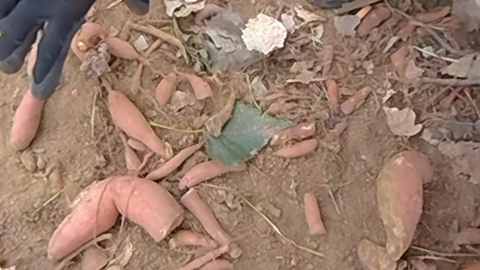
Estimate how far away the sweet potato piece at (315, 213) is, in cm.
42.2
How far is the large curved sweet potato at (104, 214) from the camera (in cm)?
38.9
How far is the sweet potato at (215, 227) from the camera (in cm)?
40.0
